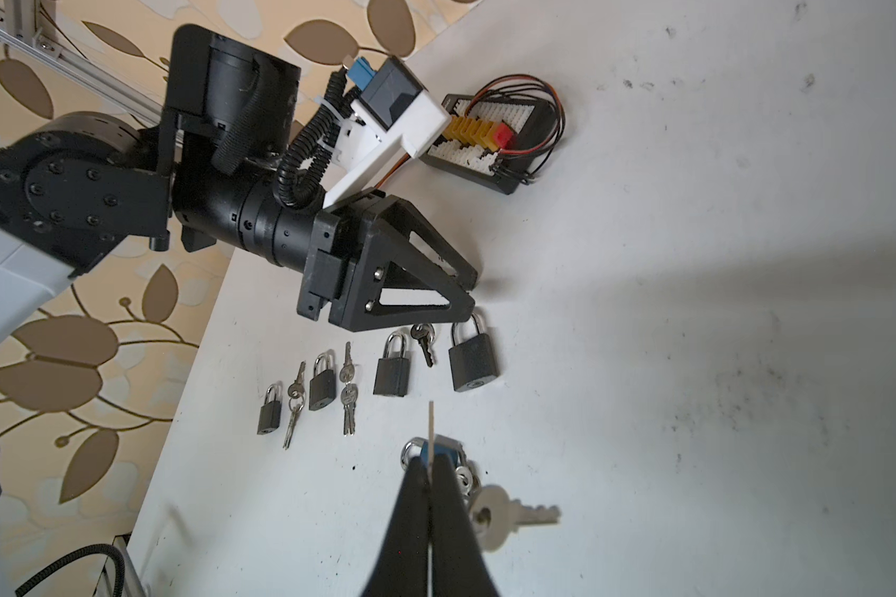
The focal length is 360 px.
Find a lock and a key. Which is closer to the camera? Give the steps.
Lock: pixel (325, 382), depth ~ 35.1 cm
Key: pixel (497, 514), depth ~ 20.4 cm
Compare the depths: 20.4 < 35.1
Answer: key
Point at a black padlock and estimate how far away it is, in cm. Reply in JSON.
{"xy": [473, 360], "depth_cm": 24.0}
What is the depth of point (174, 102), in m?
0.201
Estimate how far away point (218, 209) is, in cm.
22.6
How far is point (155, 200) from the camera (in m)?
0.197
